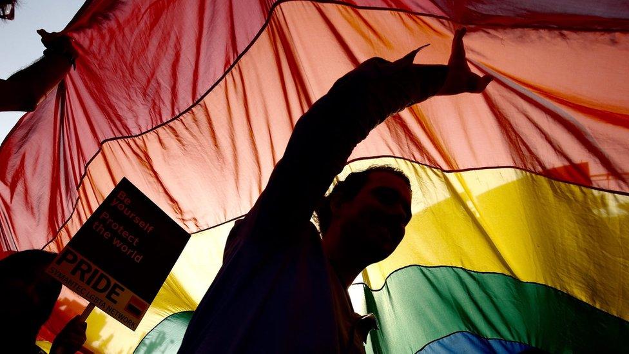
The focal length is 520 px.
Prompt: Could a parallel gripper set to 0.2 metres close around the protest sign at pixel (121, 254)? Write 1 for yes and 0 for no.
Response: 0

